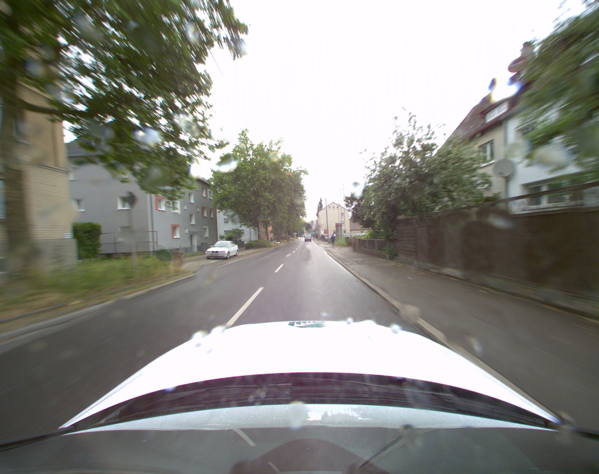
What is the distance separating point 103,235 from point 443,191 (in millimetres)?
26934

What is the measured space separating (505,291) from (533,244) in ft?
3.84

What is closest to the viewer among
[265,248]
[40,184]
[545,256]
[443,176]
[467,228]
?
[545,256]

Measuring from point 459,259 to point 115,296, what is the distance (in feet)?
30.7

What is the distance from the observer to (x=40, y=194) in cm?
991

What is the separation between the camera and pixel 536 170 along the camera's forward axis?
10.5m

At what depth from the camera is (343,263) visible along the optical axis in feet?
39.8

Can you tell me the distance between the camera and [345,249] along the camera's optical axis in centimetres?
2433

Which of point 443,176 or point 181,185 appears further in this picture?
point 181,185

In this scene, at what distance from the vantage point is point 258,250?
26.7 metres

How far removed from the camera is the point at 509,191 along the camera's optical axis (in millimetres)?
11901

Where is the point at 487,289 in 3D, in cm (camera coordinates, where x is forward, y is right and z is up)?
(522, 428, -124)

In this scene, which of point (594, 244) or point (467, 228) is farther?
point (467, 228)

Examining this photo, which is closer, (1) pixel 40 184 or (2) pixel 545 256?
(2) pixel 545 256

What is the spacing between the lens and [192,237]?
2921 cm

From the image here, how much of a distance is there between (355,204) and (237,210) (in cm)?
2011

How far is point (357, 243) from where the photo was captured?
19.1 meters

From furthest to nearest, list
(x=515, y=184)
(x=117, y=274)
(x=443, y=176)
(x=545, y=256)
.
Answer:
(x=515, y=184) > (x=443, y=176) > (x=117, y=274) > (x=545, y=256)

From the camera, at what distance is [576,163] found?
437cm

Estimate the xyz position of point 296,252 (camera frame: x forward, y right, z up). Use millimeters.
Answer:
(21995, -685, -1630)

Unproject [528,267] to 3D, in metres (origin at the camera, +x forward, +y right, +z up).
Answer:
(4.41, 4.43, -0.62)

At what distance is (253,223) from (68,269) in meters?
27.3

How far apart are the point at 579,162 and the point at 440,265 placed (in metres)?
3.95
